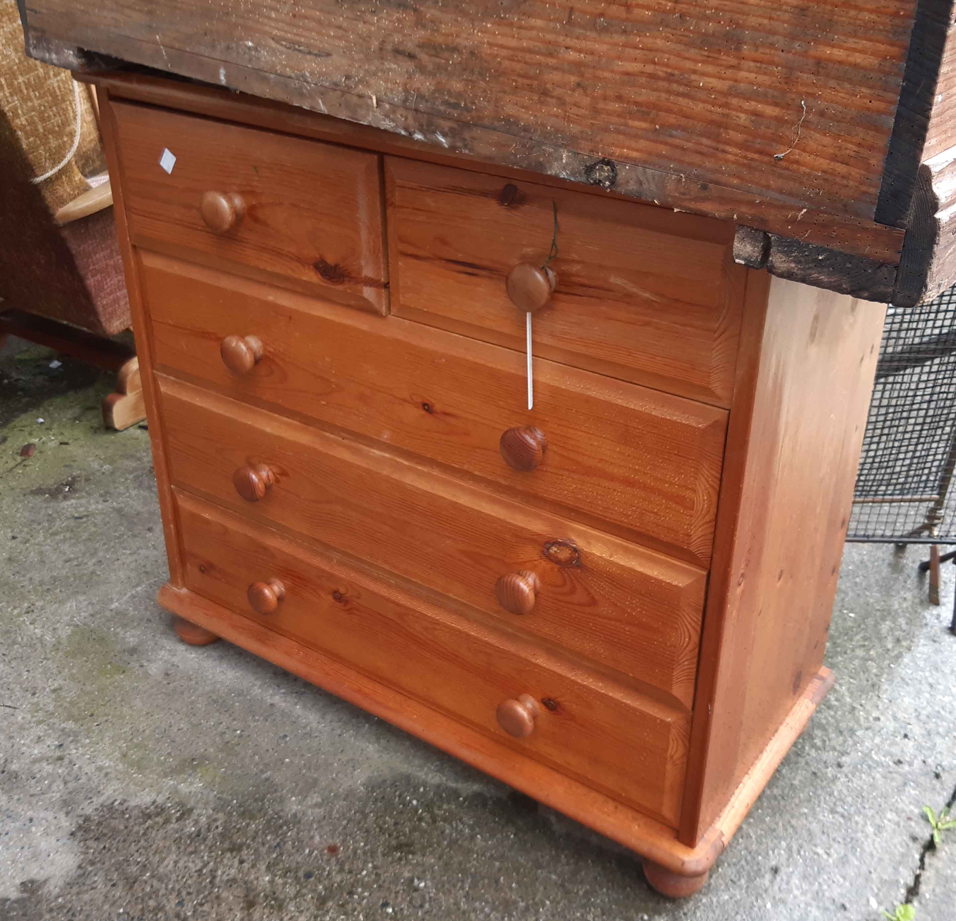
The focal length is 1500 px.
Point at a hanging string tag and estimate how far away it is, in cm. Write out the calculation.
Pixel: (533, 297)
Endpoints: (528, 408), (553, 201)
Size in pixels = √((553 − 528)² + (408 − 201)²) = 209 px
True size ≈ 19.5 cm
Depth = focal length × true size ÷ size in pixels = 1500 × 19.5 ÷ 209 = 140.0 cm
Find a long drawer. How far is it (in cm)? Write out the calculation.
Pixel: (450, 400)
Endpoints: (144, 295), (718, 486)
Size in pixels = √((718 − 144)² + (486 − 295)²) = 605 px
True size ≈ 62.1 cm
Depth = focal length × true size ÷ size in pixels = 1500 × 62.1 ÷ 605 = 154.0 cm
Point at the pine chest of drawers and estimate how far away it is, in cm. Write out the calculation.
Pixel: (473, 497)
Endpoints: (100, 95), (812, 709)
Size in pixels = √((812 − 100)² + (709 − 95)²) = 940 px
True size ≈ 98.8 cm
Depth = focal length × true size ÷ size in pixels = 1500 × 98.8 ÷ 940 = 157.7 cm
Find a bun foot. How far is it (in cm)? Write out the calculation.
Pixel: (672, 881)
Endpoints: (644, 873), (702, 887)
Size in pixels = √((702 − 644)² + (887 − 873)²) = 60 px
True size ≈ 6.4 cm
Depth = focal length × true size ÷ size in pixels = 1500 × 6.4 ÷ 60 = 160.0 cm
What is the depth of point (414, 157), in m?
1.44
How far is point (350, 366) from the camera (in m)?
1.61
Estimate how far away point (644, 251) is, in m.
1.34
